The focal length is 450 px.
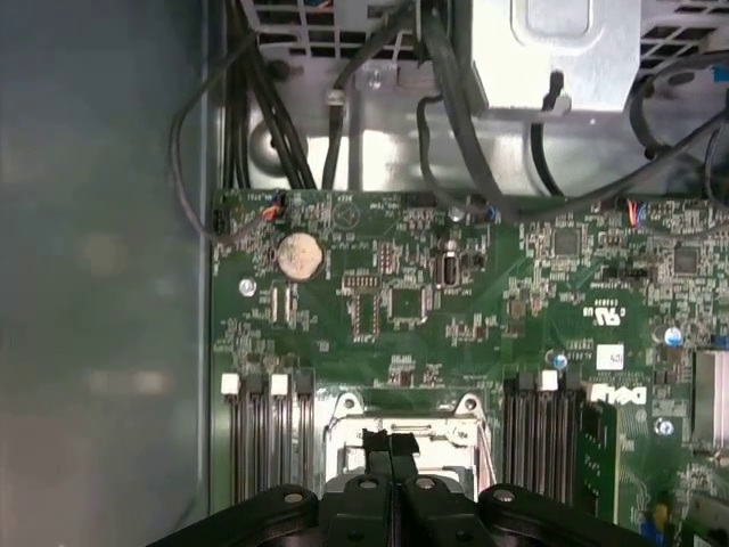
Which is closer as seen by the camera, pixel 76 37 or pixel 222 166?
pixel 76 37

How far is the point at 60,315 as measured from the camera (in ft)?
0.333

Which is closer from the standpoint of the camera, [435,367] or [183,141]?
[183,141]

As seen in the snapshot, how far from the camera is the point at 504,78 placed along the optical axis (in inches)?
4.91

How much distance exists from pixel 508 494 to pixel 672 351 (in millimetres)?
150

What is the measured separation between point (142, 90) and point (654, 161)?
0.676 ft

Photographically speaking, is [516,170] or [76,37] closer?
[76,37]

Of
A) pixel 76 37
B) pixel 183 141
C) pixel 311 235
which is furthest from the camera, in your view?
pixel 311 235

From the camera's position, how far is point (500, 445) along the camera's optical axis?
210 millimetres

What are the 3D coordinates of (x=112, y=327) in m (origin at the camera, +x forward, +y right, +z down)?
(0.124, -0.070, 0.013)

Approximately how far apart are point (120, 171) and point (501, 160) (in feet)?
0.555

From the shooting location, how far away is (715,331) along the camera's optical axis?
8.41 inches

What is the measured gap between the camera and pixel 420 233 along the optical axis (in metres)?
0.208

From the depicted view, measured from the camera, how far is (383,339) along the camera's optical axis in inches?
8.19

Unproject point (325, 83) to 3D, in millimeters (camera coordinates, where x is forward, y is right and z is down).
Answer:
(221, -19, -96)

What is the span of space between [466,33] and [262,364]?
6.07 inches

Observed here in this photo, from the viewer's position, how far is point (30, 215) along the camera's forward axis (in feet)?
0.301

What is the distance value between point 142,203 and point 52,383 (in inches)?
2.51

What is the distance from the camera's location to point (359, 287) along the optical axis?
207 millimetres

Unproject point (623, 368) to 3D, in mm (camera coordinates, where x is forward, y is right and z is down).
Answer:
(212, 123, 43)

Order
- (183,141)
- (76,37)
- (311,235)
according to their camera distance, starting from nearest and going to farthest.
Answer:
(76,37)
(183,141)
(311,235)

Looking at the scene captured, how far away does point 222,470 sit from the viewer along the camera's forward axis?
0.204 m

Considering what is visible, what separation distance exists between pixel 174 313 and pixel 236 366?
4.7 centimetres
